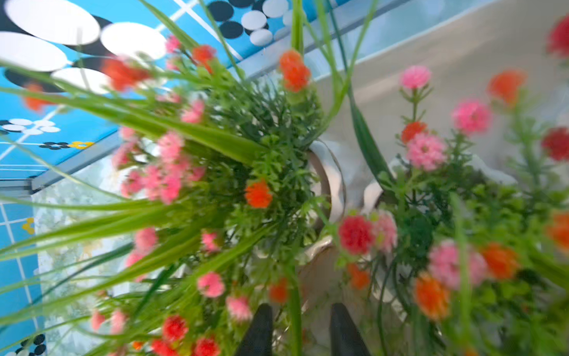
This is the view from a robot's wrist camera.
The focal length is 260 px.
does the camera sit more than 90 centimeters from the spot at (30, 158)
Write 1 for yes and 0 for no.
0
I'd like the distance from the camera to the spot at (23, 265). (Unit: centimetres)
52.2 centimeters.
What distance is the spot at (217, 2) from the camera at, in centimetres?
21.9 centimeters.
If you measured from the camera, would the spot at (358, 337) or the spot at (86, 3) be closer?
The spot at (358, 337).
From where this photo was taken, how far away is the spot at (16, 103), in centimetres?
30.0 centimeters.
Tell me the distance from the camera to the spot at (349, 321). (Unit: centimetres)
8.4 centimeters.
